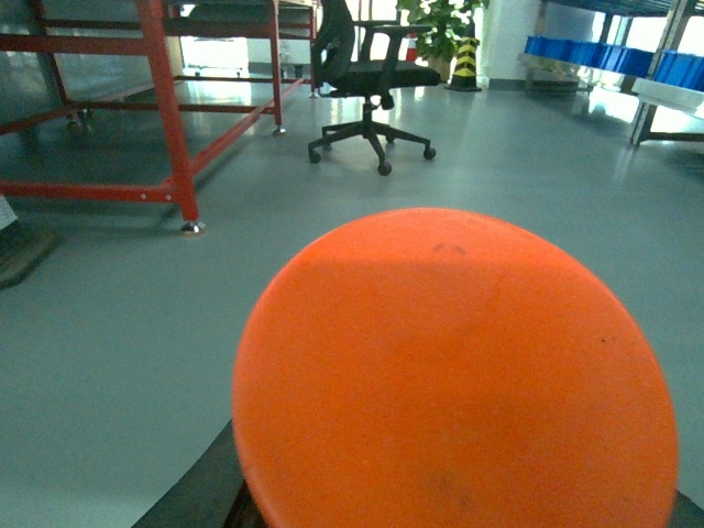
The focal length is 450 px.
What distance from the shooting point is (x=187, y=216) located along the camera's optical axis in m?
1.454

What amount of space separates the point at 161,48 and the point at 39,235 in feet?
2.269

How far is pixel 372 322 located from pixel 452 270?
0.016 metres

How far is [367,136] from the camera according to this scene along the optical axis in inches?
86.77

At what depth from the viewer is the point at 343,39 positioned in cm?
185.5

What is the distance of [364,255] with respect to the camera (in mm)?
76

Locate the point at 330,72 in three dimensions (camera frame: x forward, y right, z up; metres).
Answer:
(1.938, -0.125, 0.888)

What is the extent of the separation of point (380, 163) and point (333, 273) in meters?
2.028

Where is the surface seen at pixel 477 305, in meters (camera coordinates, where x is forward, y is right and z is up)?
(0.070, 0.019, -0.005)

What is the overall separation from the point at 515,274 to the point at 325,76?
2.114 metres

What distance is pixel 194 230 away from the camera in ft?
4.877

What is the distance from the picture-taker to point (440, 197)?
182.8 cm

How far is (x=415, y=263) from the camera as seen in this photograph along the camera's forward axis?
0.074 meters

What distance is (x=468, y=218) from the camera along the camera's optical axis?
79mm

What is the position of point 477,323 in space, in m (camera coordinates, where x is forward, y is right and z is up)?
(0.069, 0.018, -0.008)

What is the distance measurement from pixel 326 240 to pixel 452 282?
0.024m

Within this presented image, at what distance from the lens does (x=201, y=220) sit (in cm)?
157.6
